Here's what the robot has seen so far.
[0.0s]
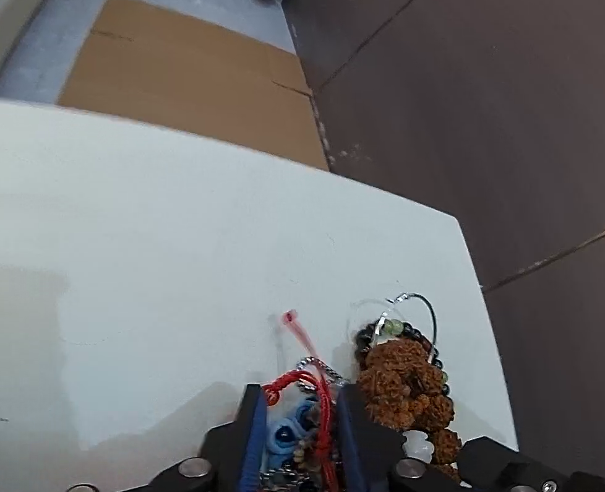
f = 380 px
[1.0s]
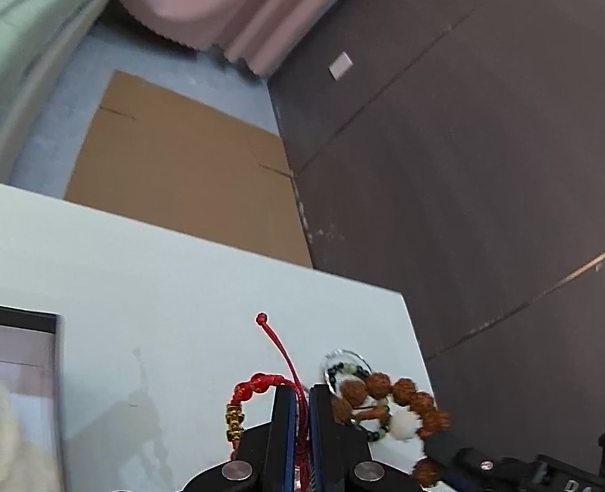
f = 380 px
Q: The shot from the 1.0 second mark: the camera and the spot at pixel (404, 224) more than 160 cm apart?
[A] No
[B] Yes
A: [A] No
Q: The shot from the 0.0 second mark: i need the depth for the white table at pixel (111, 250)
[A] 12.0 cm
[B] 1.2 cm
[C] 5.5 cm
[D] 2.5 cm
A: [A] 12.0 cm
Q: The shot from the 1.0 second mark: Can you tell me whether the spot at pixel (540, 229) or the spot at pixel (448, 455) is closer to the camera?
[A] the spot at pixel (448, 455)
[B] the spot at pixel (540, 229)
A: [A] the spot at pixel (448, 455)
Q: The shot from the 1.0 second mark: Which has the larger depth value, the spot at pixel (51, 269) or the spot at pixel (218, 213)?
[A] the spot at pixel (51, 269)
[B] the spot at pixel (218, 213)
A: [B] the spot at pixel (218, 213)
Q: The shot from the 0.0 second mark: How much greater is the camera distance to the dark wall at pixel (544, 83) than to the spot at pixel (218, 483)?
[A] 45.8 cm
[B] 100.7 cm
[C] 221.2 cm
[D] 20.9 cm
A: [A] 45.8 cm
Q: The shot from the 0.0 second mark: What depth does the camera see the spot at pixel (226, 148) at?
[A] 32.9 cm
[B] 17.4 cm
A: [B] 17.4 cm
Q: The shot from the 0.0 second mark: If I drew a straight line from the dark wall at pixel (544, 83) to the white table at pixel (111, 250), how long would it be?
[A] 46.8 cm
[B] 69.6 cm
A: [B] 69.6 cm
